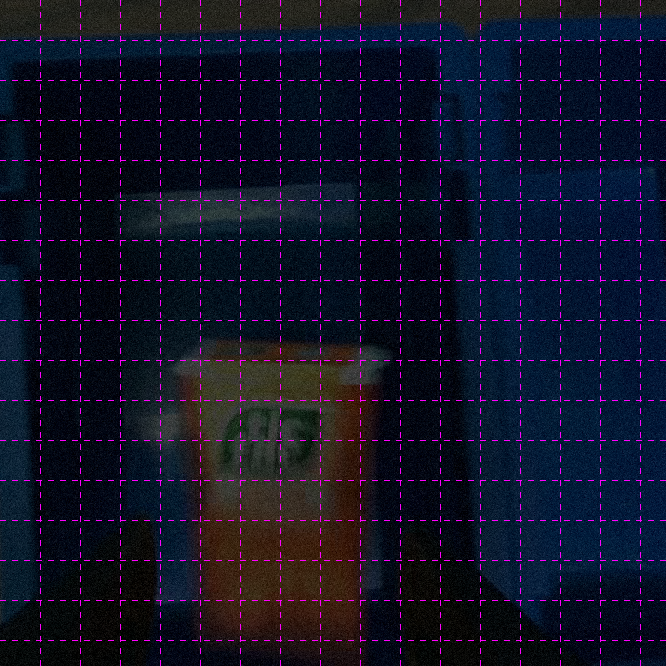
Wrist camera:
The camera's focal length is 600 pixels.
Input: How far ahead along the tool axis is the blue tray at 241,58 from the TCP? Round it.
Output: 6 centimetres
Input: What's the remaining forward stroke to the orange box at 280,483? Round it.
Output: 4 centimetres
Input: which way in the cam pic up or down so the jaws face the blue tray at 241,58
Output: up
